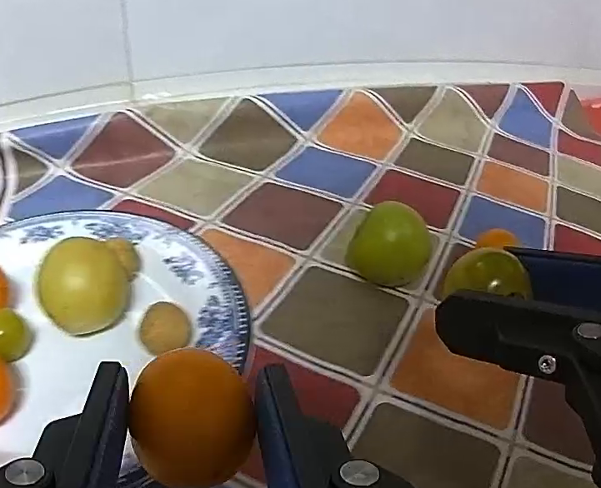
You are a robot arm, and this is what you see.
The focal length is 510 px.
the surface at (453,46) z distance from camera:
52.1 centimeters
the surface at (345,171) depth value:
42.8 centimeters
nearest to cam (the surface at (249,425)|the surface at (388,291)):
The surface at (249,425)
